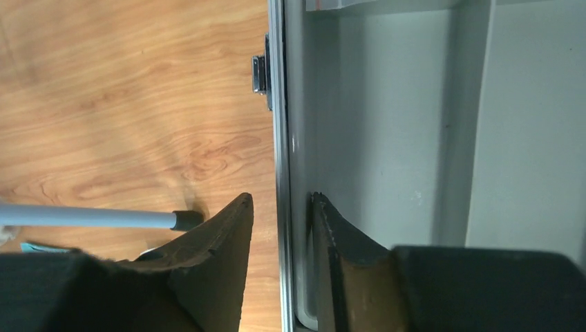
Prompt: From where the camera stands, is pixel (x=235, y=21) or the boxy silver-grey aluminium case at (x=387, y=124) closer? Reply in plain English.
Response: That's the boxy silver-grey aluminium case at (x=387, y=124).

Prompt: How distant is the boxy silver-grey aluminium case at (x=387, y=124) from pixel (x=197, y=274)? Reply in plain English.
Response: ~5.9 inches

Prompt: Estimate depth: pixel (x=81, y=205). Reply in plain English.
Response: Maybe 11.9 inches.

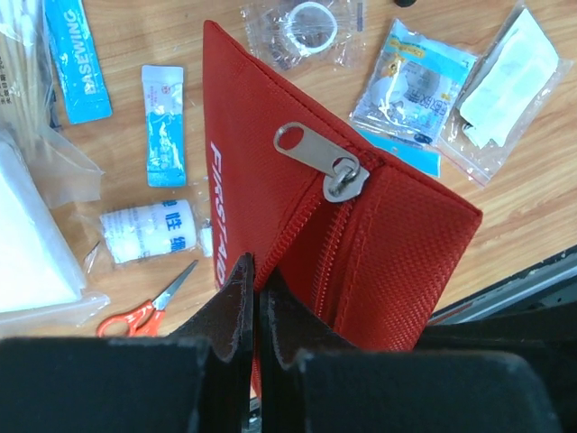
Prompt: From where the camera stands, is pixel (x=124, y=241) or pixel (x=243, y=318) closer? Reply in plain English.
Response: That's pixel (x=243, y=318).

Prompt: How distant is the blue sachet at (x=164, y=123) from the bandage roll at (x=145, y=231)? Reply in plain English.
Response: ~2.7 inches

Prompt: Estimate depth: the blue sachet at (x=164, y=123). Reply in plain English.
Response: Maybe 9.4 inches.

